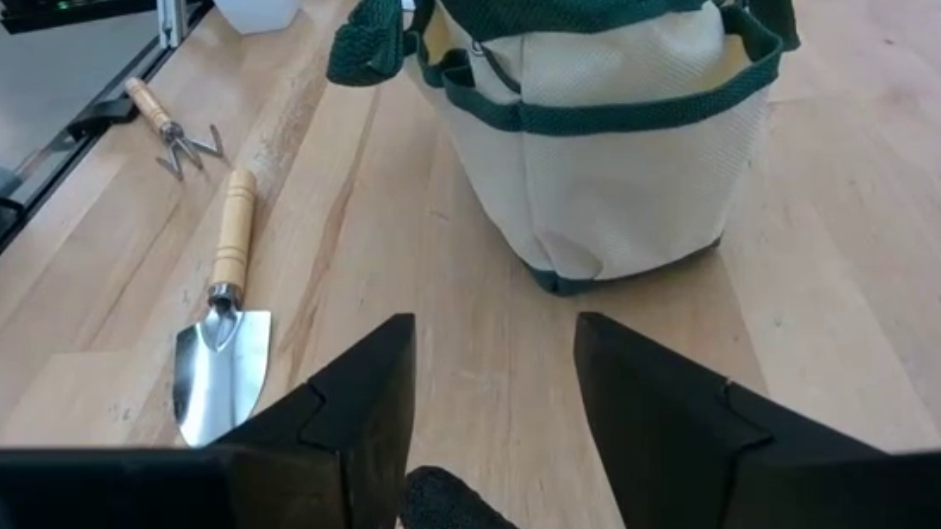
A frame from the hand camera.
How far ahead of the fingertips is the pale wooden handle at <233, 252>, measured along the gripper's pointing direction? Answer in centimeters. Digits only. 17.3
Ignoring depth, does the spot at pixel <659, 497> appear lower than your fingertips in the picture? yes
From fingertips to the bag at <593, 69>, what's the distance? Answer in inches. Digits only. 3.3
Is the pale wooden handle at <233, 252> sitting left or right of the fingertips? left
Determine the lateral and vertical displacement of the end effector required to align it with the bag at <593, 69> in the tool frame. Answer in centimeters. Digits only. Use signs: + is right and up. (3.0, 4.6)
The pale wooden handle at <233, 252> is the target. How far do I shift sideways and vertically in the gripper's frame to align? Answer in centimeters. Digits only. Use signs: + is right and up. (-11.8, -5.1)
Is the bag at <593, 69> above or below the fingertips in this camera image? above
